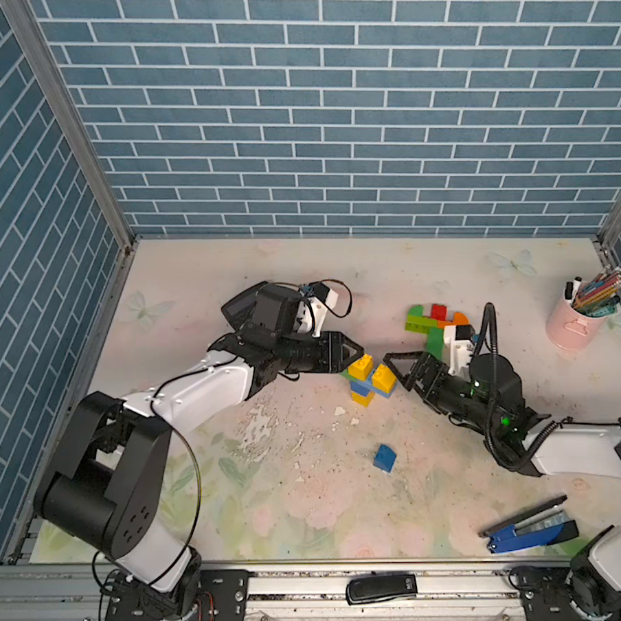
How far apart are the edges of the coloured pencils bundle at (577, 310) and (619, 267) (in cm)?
11.7
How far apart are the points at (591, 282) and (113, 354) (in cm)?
96.7
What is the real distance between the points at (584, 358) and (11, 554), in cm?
109.7
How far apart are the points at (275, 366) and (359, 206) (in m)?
0.592
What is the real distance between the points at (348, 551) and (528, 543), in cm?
28.3
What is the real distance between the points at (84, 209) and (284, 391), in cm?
60.1
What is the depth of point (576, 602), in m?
0.731
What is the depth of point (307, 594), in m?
0.766
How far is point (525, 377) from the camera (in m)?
1.001
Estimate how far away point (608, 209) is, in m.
1.216
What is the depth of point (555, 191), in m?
1.169
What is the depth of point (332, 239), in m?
1.266
